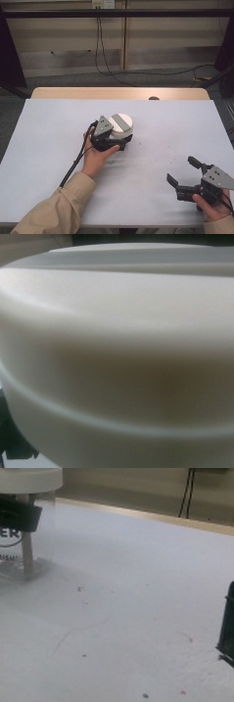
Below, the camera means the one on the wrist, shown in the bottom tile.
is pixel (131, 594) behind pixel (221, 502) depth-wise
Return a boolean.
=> False
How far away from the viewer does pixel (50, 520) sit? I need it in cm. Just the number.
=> 28.8
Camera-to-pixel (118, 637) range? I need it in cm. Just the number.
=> 23.0
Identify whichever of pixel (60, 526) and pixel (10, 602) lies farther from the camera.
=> pixel (60, 526)
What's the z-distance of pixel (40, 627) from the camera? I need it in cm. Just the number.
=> 23.1
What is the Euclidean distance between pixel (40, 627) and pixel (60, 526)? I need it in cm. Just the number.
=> 22.7
